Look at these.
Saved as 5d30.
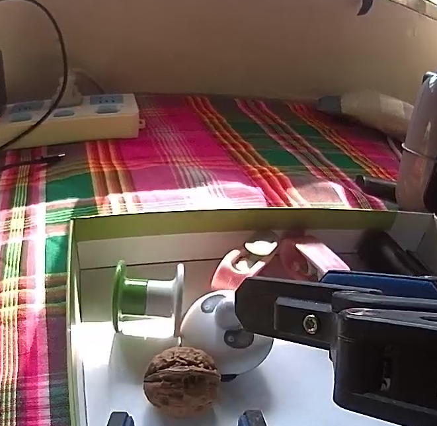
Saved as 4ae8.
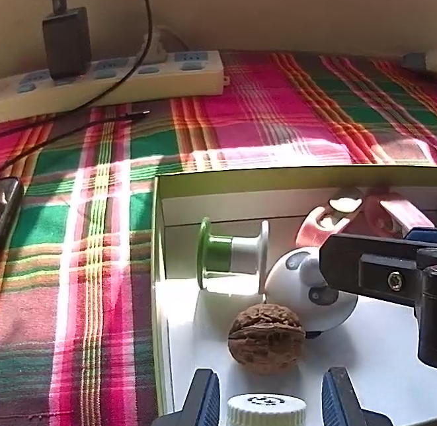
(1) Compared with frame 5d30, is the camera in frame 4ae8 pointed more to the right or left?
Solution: left
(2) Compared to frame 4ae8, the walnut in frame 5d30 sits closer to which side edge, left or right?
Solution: left
